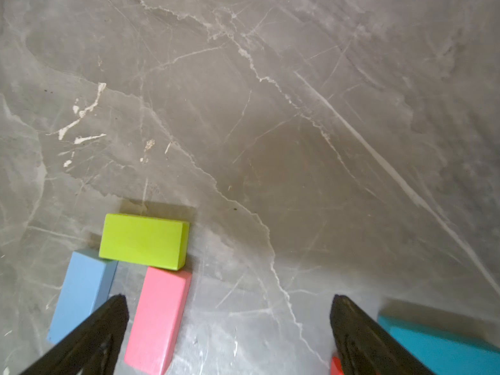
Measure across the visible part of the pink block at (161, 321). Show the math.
Real span: about 3.1 cm
Edge pixels: (135, 314), (179, 326)
Apparent span = sqrt((179 - 135)^2 + (326 - 314)^2) = 46 px
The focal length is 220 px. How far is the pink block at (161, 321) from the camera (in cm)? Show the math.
Distance = focal length * real span / apparent span = 220 * 3.1 / 46 = 14.8 cm
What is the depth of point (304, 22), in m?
0.17
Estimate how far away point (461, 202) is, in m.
0.14
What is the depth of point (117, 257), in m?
0.15
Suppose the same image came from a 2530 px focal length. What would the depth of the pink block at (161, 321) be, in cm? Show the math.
Distance = focal length * real span / apparent span = 2530 * 3.1 / 46 = 170.5 cm
